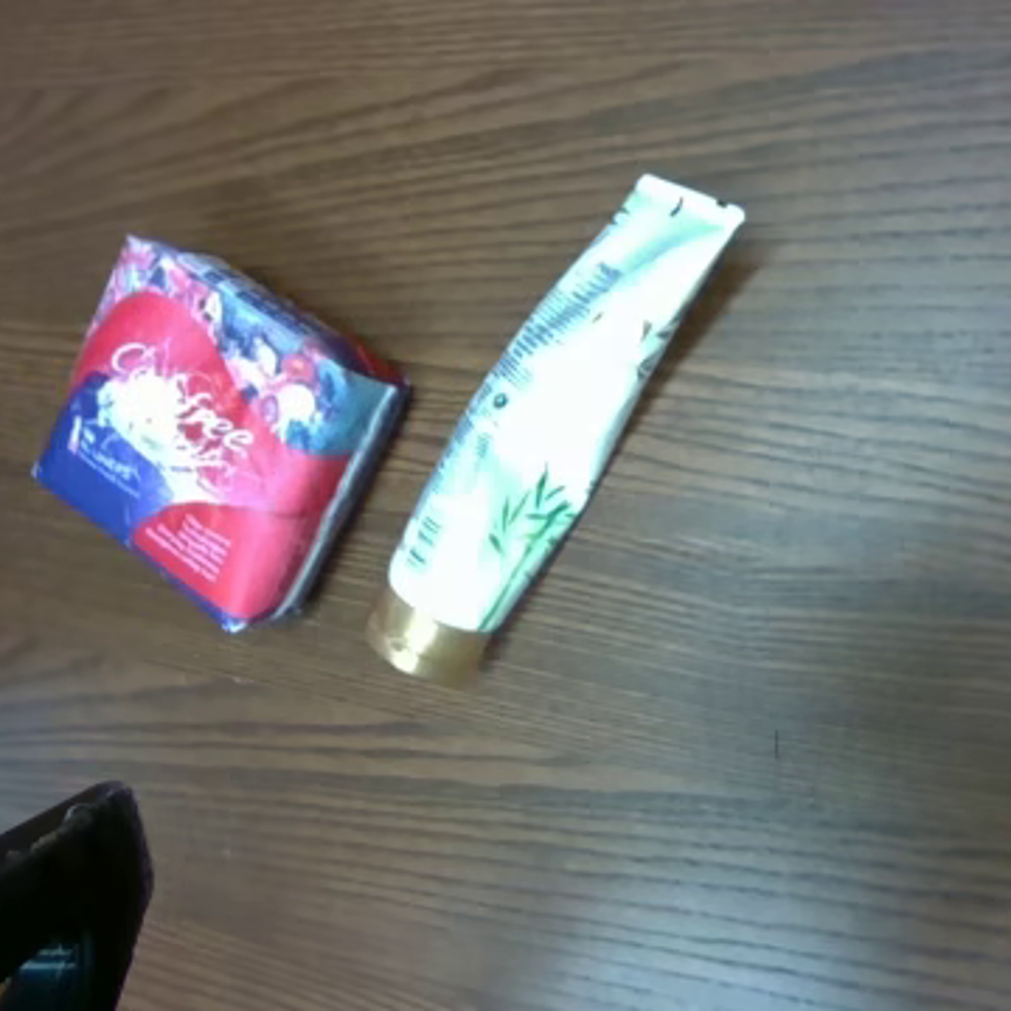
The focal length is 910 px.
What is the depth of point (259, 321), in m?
0.359
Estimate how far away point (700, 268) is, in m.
0.322
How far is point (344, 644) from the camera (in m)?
0.411
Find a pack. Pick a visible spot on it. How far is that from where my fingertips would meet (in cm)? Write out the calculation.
Where the fingertips would meet: at (579, 835), depth ~ 9.5 cm
Pack: at (220, 422), depth ~ 35.7 cm
Forward = object depth - fingertip depth = 35.7 - 9.5 = 26.2 cm
Right of the fingertips ~ -14.2 cm
Down from the fingertips ~ -6.6 cm
Straight-line distance = sqrt(forward**2 + right**2 + down**2) = sqrt(26.2**2 + (-14.2)**2 + (-6.6)**2) = 30.5 cm
